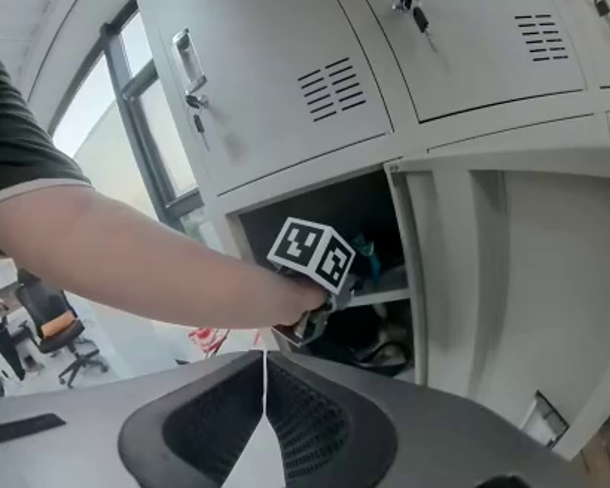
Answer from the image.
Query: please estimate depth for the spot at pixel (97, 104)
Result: 115.1 cm.
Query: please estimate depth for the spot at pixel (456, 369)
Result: 22.2 cm.
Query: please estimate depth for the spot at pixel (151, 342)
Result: 100.7 cm.
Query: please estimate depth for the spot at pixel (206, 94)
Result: 27.5 cm.
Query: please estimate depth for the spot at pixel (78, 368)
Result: 132.1 cm.
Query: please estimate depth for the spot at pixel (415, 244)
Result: 28.7 cm.
